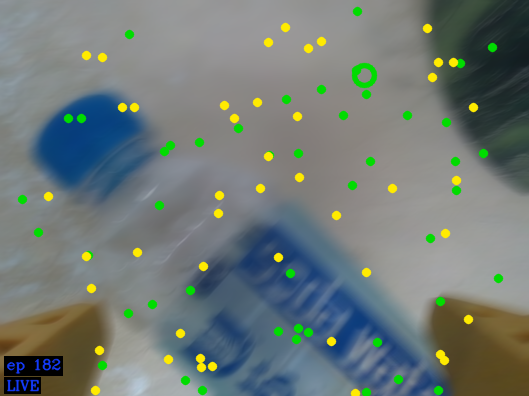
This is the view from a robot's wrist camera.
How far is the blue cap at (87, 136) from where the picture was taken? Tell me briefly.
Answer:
Somewhere near 9.2 cm.
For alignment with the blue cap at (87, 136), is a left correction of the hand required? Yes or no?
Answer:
Yes
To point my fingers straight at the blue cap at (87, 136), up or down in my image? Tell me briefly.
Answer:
Direction: up.
